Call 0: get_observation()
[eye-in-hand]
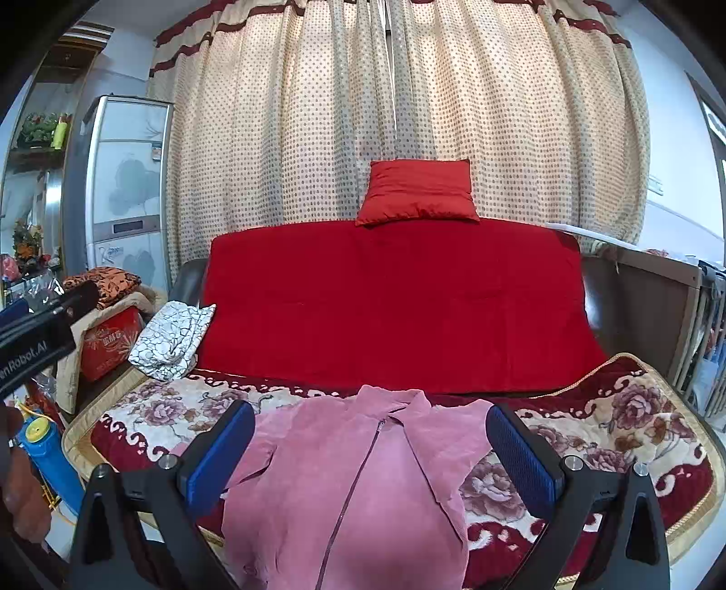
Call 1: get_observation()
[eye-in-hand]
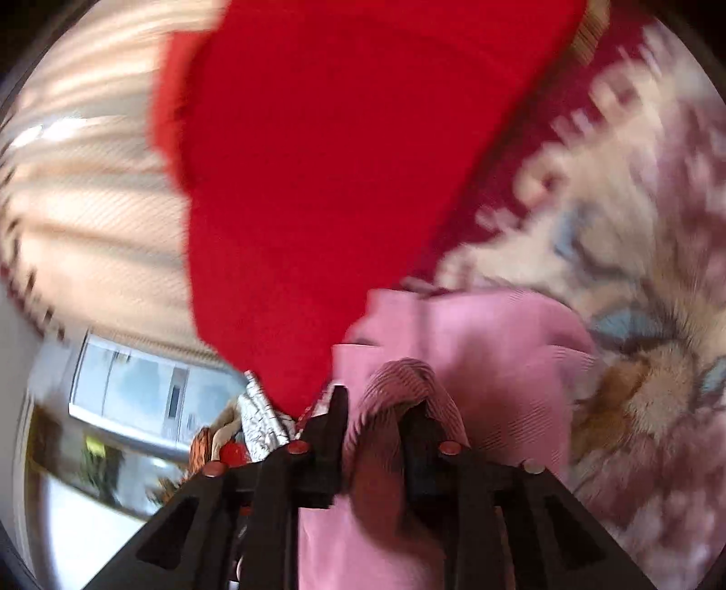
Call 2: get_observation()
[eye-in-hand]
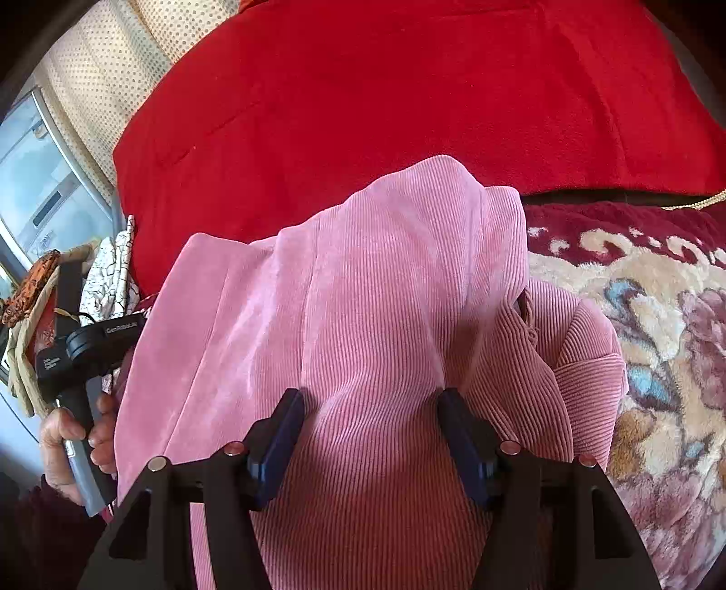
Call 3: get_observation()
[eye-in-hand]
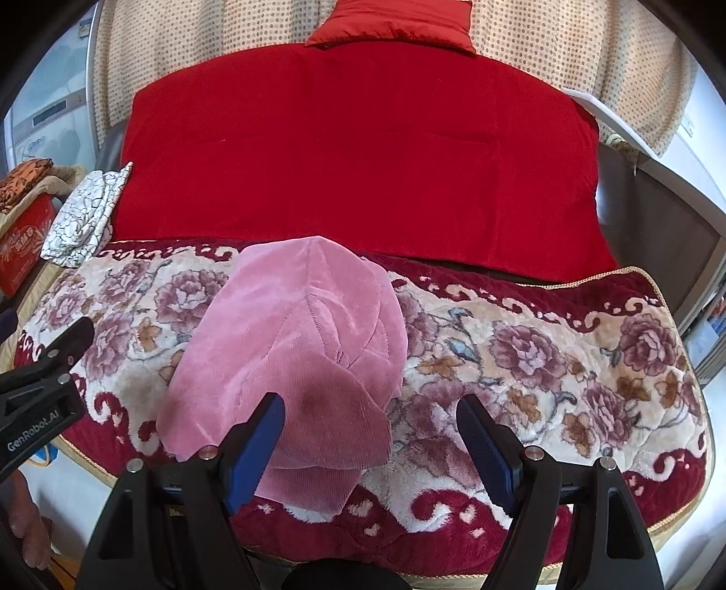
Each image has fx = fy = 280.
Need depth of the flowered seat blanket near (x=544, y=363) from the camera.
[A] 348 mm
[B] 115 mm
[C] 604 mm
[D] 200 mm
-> [A] 348 mm
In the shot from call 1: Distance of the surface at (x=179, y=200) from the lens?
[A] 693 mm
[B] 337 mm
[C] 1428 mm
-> [A] 693 mm
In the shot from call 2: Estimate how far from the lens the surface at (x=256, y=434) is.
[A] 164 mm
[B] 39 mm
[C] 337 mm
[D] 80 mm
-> [D] 80 mm
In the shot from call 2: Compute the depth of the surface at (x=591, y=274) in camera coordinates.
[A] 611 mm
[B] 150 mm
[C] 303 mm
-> [B] 150 mm
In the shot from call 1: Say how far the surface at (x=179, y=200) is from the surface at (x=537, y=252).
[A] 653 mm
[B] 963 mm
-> [B] 963 mm
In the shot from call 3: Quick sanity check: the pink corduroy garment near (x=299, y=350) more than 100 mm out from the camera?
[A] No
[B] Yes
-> [B] Yes
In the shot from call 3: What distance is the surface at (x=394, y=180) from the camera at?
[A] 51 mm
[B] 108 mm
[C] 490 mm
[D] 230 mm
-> [C] 490 mm
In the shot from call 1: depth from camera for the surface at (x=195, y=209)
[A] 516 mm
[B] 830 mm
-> [A] 516 mm
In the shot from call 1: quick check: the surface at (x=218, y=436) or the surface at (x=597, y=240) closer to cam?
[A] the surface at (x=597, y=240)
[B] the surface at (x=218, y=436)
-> [A] the surface at (x=597, y=240)
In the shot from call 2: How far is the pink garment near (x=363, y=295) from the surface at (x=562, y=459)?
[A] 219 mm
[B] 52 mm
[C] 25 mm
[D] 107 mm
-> [D] 107 mm
